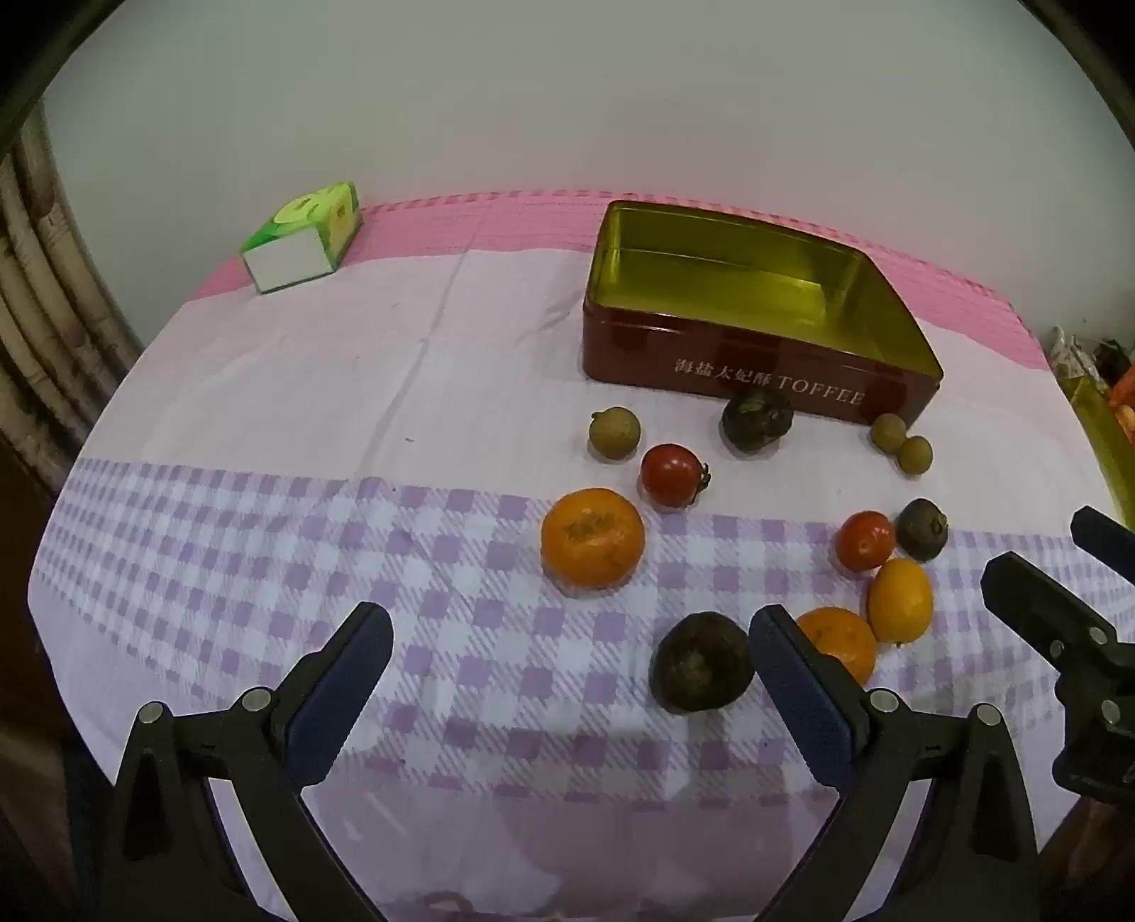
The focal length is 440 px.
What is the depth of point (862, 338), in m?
0.292
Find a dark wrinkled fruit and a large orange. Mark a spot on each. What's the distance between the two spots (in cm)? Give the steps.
Dark wrinkled fruit: pixel (703, 667), depth ≈ 14.6 cm
Large orange: pixel (593, 536), depth ≈ 16.8 cm
Difference across the image ≈ 6.2 cm
Depth difference = 16.8 - 14.6 = 2.2 cm
Distance = sqrt(difference across the image^2 + depth difference^2) = sqrt(6.2^2 + 2.2^2) = 6.6 cm
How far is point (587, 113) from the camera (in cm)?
34.8
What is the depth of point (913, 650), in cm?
15.9
